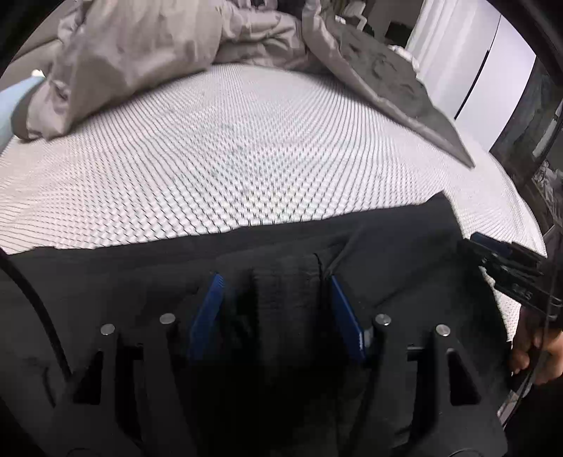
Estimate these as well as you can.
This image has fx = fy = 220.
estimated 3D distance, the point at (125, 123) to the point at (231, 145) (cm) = 20.0
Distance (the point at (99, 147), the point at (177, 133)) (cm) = 13.0
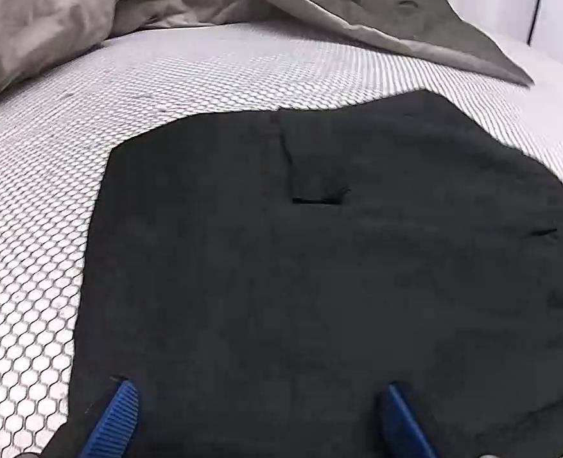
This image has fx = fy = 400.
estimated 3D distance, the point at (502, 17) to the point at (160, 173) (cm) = 259.9
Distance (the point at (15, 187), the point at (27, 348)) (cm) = 18.3
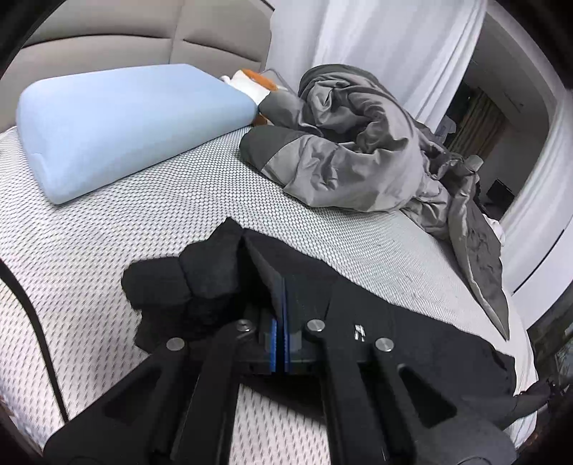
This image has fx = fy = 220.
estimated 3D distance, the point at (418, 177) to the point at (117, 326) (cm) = 79.6
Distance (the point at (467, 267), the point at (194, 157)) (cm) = 95.3
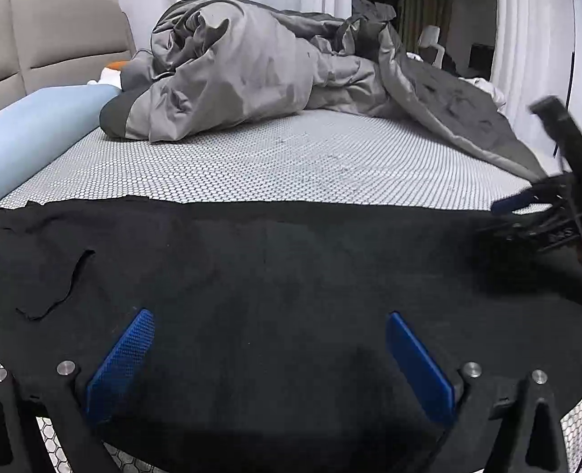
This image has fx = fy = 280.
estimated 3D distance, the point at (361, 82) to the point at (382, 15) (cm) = 350.7
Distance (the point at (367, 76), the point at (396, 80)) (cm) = 11.5
